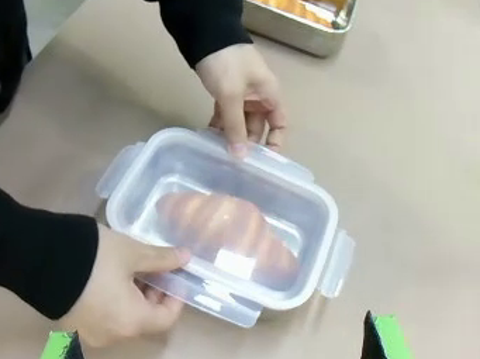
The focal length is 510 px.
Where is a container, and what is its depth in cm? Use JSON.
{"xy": [255, 220], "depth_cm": 46.5}
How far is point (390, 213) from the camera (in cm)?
54.7
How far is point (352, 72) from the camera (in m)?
0.666
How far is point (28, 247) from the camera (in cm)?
31.6
